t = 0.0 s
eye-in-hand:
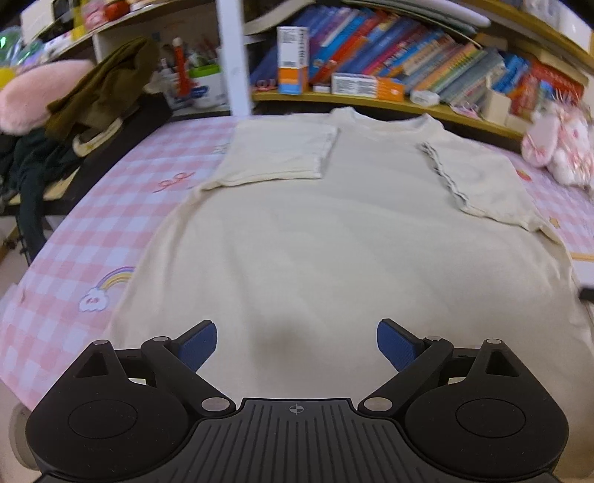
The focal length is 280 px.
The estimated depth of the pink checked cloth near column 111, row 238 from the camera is 27.3 cm.
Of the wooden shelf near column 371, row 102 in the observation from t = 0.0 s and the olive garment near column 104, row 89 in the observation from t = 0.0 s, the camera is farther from the wooden shelf.
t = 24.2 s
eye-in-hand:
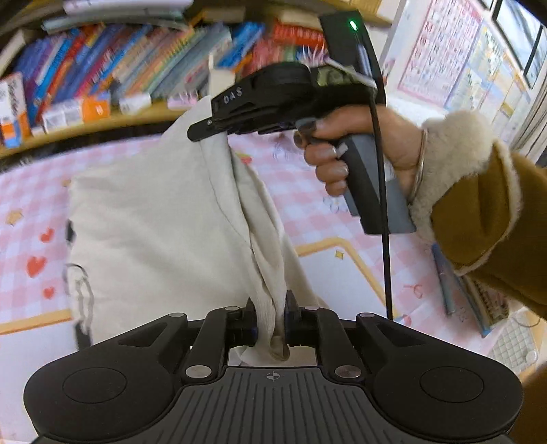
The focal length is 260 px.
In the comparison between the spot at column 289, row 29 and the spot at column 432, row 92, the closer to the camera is the spot at column 289, row 29.
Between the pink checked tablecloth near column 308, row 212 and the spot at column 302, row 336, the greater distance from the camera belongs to the pink checked tablecloth near column 308, row 212.
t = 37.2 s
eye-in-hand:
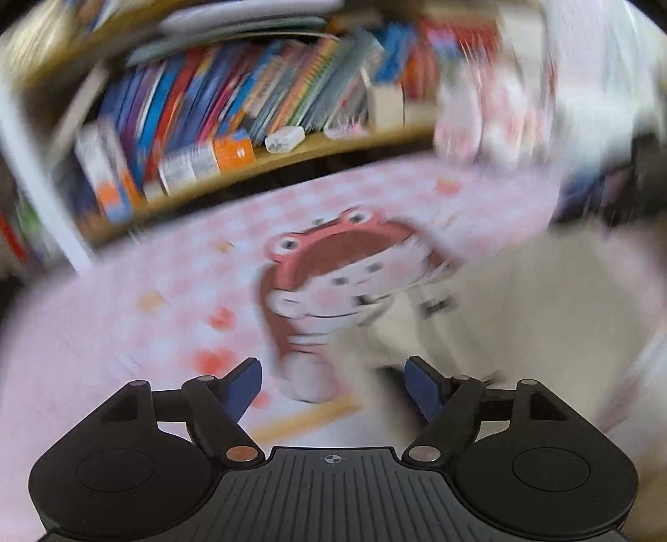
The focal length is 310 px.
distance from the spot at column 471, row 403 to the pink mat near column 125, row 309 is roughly 35.8 cm
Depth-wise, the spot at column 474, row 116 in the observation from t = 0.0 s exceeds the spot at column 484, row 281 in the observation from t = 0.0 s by 23.9 cm.
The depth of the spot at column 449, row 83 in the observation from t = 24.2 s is 105.5 cm.
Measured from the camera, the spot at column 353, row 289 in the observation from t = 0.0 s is 21.9 cm away.
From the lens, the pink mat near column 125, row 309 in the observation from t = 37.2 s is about 30.1 cm away.
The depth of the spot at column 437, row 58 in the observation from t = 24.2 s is 89.2 cm.
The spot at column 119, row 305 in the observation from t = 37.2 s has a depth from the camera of 30.6 cm.
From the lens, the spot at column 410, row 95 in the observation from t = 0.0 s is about 49.2 cm away.
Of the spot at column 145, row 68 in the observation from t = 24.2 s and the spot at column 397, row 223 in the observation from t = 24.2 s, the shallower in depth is the spot at column 397, row 223 in the observation from t = 24.2 s.
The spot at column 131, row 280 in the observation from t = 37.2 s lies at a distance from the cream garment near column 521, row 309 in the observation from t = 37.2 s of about 41.8 cm.
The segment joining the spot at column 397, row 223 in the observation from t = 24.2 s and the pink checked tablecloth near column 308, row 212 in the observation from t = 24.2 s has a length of 20.4 cm.
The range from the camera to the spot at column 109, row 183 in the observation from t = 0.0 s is 36.1 cm.
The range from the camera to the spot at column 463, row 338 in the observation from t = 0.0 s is 18.3 cm.
